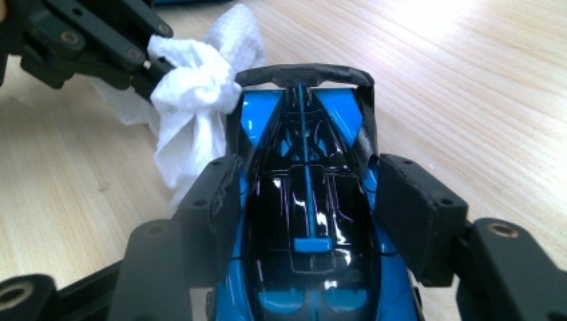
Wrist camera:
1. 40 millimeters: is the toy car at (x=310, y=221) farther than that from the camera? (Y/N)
Y
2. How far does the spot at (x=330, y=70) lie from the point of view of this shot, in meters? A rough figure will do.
Around 0.13 meters.
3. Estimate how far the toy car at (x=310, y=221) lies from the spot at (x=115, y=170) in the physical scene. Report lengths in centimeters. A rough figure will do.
Just about 11 centimeters.
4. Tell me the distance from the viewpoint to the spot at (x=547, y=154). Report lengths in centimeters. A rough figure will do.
Its depth is about 14 centimeters.
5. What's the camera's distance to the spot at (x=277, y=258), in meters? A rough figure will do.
The camera is 0.09 meters from the spot at (x=277, y=258).
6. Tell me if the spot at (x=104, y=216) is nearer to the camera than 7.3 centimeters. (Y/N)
N
